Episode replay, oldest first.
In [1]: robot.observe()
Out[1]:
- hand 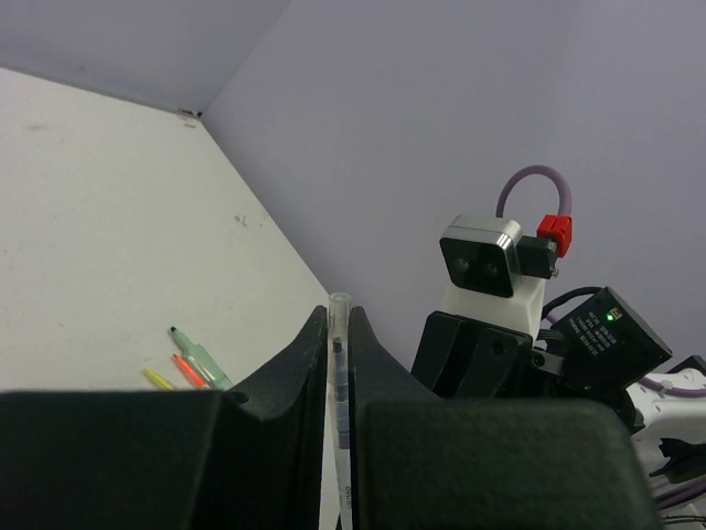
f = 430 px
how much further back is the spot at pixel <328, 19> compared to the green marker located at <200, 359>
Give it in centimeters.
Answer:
How much farther the spot at pixel <328, 19> is than the green marker located at <200, 359> from the camera: 32.9cm.
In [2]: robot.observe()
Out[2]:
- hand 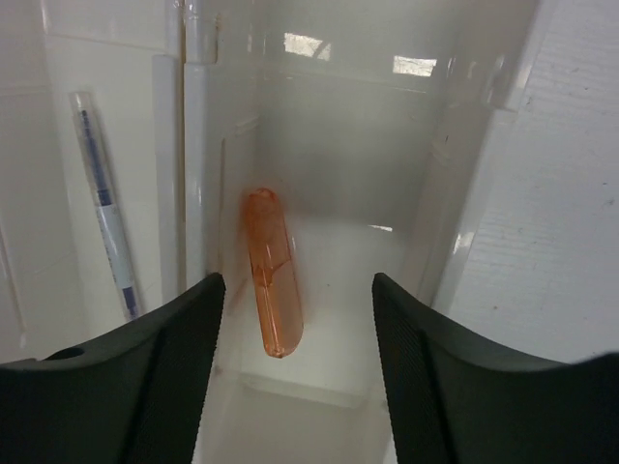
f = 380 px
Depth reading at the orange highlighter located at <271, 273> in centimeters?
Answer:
In camera coordinates, the orange highlighter located at <271, 273> has a depth of 18.1cm.
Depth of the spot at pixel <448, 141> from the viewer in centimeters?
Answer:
In camera coordinates, the spot at pixel <448, 141> has a depth of 15.6cm.
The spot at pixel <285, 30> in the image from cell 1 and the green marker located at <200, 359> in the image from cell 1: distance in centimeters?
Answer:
Straight-line distance, the spot at pixel <285, 30> in the image from cell 1 to the green marker located at <200, 359> in the image from cell 1: 66.0cm.
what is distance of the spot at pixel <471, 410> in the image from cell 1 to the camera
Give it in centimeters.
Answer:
By my estimate, the spot at pixel <471, 410> in the image from cell 1 is 3.4cm from the camera.
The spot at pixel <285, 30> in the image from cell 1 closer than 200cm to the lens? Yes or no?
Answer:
yes
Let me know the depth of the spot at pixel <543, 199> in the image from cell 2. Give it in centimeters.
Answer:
From where the picture was taken, the spot at pixel <543, 199> in the image from cell 2 is about 17.2cm away.
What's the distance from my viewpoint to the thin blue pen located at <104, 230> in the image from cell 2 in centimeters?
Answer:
The camera is separated from the thin blue pen located at <104, 230> in the image from cell 2 by 20.4cm.
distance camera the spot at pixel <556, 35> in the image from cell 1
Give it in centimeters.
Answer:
The estimated depth of the spot at pixel <556, 35> in the image from cell 1 from the camera is 64.9cm.
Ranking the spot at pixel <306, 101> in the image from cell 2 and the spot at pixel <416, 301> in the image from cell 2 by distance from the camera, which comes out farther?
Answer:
Comparing the spot at pixel <416, 301> in the image from cell 2 and the spot at pixel <306, 101> in the image from cell 2, the more distant object is the spot at pixel <306, 101> in the image from cell 2.
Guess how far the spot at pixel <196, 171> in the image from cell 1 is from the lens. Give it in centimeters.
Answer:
The estimated depth of the spot at pixel <196, 171> in the image from cell 1 from the camera is 72.1cm.
